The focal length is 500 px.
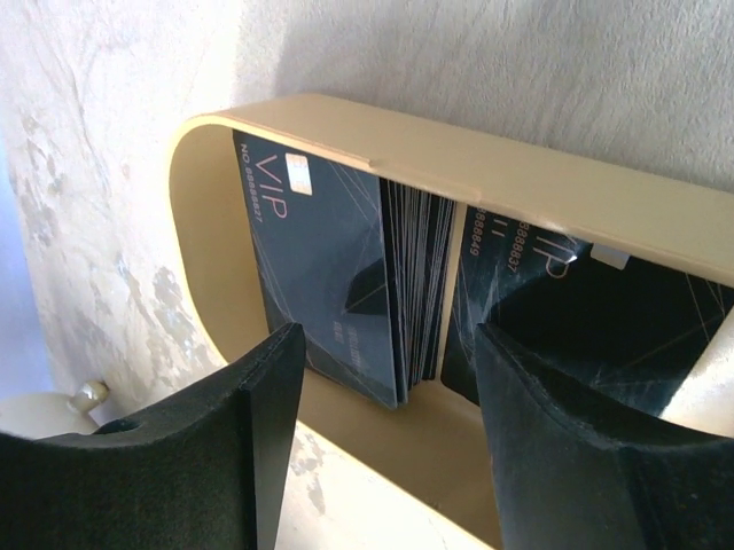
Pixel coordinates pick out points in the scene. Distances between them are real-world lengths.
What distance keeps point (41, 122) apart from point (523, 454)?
1.084 ft

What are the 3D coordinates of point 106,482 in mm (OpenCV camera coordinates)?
(-26, 21, 50)

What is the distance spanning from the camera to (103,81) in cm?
24.0

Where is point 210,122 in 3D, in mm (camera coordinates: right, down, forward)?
(-40, -39, 131)

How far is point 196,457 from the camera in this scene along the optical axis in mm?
70

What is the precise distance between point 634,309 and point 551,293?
0.021 metres

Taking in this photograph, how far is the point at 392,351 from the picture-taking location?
0.491 feet

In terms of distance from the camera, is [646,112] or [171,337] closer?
[646,112]

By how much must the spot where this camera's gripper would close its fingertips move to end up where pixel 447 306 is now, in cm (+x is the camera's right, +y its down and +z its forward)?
(1.9, -0.8, 0.5)

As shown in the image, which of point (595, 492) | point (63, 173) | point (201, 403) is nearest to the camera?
point (595, 492)

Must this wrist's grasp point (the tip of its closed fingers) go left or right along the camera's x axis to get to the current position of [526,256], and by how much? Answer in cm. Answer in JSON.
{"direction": "right", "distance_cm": 3.5}

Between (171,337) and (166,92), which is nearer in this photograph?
(166,92)

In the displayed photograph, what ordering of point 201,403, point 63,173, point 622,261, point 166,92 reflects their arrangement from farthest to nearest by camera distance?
1. point 63,173
2. point 166,92
3. point 622,261
4. point 201,403

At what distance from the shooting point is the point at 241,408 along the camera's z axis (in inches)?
3.54

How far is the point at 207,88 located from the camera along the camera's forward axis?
0.636ft

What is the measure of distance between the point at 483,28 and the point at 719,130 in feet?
0.187

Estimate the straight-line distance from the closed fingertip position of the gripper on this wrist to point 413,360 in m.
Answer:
0.016

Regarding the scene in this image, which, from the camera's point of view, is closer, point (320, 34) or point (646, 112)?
point (646, 112)

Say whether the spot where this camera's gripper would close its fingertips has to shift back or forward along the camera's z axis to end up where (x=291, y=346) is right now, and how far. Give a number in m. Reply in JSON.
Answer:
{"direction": "back", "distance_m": 0.019}

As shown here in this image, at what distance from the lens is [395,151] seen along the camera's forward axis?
0.106 metres

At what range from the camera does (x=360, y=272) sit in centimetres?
14.2

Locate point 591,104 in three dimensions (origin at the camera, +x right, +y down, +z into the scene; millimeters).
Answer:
(51, -38, 110)

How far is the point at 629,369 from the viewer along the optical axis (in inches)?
4.89

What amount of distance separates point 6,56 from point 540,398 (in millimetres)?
350

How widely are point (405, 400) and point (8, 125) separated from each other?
1.107 feet

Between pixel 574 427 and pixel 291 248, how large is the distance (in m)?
0.104

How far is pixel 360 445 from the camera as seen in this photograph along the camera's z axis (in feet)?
0.522
